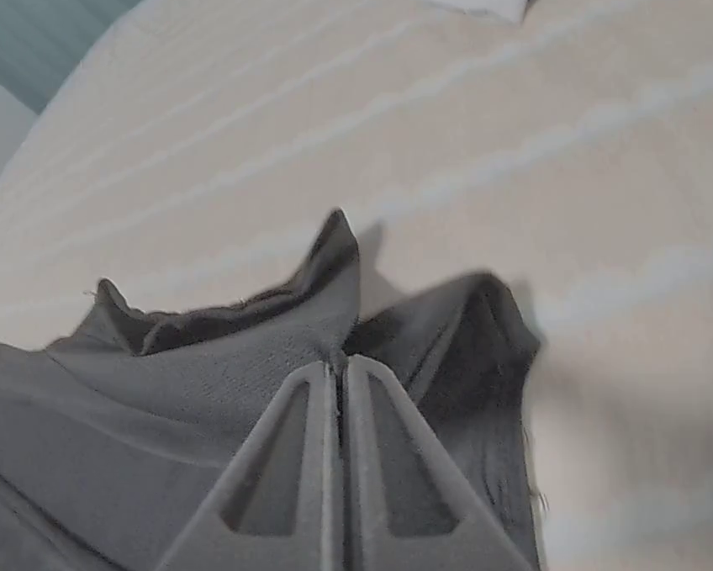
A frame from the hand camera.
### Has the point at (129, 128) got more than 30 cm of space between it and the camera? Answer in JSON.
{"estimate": true}

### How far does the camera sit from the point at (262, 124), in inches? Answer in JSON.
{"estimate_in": 12.9}

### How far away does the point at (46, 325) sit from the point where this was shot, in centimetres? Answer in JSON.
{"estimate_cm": 38.2}

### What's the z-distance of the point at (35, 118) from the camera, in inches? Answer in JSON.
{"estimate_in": 80.9}

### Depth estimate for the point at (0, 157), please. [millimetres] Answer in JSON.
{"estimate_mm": 1899}

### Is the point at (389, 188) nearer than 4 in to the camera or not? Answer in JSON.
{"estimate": false}

